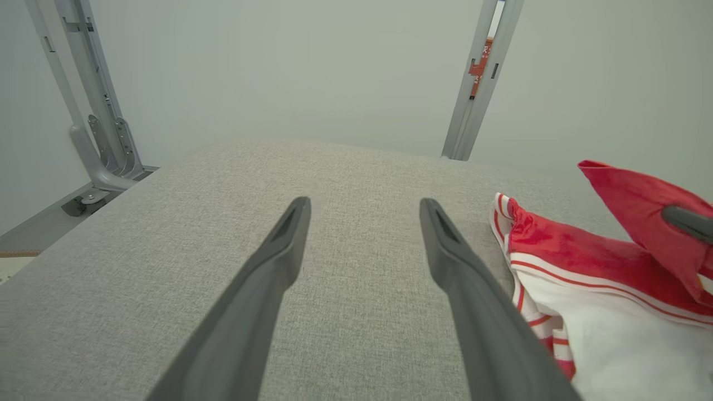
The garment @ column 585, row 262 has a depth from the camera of 23 centimeters.
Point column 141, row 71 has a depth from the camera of 75 centimeters.
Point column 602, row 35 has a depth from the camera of 59 centimeters.
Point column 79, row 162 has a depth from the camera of 74 centimeters.
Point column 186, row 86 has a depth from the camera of 76 centimeters.
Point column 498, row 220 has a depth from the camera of 28 centimeters.
